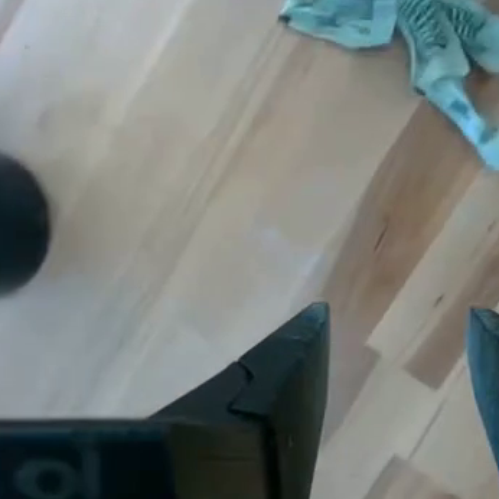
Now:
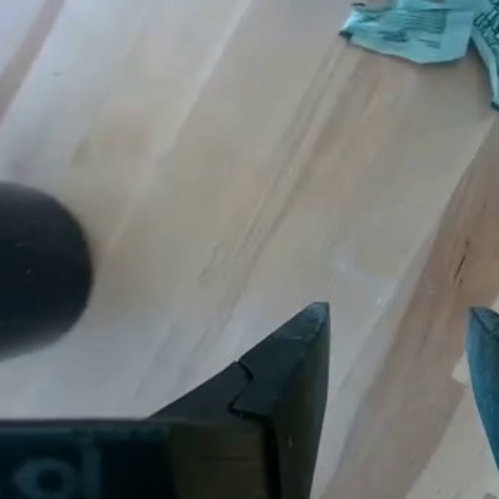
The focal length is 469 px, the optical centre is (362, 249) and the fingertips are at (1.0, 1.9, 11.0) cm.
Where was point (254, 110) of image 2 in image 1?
[198, 87]
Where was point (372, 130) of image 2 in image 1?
[304, 110]
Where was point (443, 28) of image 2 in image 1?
[371, 14]
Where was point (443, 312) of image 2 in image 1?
[361, 284]
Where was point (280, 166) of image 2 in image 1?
[220, 140]
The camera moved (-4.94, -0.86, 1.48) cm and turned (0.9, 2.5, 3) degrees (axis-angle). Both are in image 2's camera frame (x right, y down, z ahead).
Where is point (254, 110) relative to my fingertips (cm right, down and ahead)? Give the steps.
Match in image 1: (198, 87)
Lens distortion: small
Without the rotation = (198, 87) rotated by (-0.9, -2.5, -3) degrees = (167, 102)
Parallax in x = 167 − 254 = -87 px
Pixels from centre = 167 − 362 = -195 px
Depth = (focal length × move right − pixels from centre × move ahead) ÷ parallax = (469 × (-4.94) − (-195) × 1.48) ÷ (-87) = (-2316.86 − (-288.6)) ÷ (-87) = -2028.26 ÷ (-87) = 23.3 cm
Right of the camera = (x − centre x) × depth ÷ focal length = (254 − 362) × 23.3 ÷ 469 = -5.4 cm
Down from the camera = (y − centre y) × depth ÷ focal length = (110 − 249) × 23.3 ÷ 469 = -6.9 cm
Offset = (right, down, depth) − fingertips = (-5.4, -6.9, 23.3) − (1.0, 1.9, 11.0) = (-6.4, -8.8, 12.3) cm
Between the fingers? no
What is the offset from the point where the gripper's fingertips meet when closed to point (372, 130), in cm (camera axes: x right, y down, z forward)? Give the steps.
Match in image 1: (304, 110)
Lens distortion: small
Without the rotation = (304, 110) rotated by (-0.9, -2.5, -3) degrees = (276, 121)
Parallax in x = 276 − 372 = -96 px
Pixels from centre = 276 − 362 = -86 px
Depth = (focal length × move right − pixels from centre × move ahead) ÷ parallax = (469 × (-4.94) − (-86) × 1.48) ÷ (-96) = (-2316.86 − (-127.28)) ÷ (-96) = -2189.58 ÷ (-96) = 22.8 cm
Right of the camera = (x − centre x) × depth ÷ focal length = (372 − 362) × 22.8 ÷ 469 = 0.5 cm
Down from the camera = (y − centre y) × depth ÷ focal length = (130 − 249) × 22.8 ÷ 469 = -5.8 cm
Offset = (right, down, depth) − fingertips = (0.5, -5.8, 22.8) − (1.0, 1.9, 11.0) = (-0.5, -7.7, 11.8) cm
Between the fingers? no
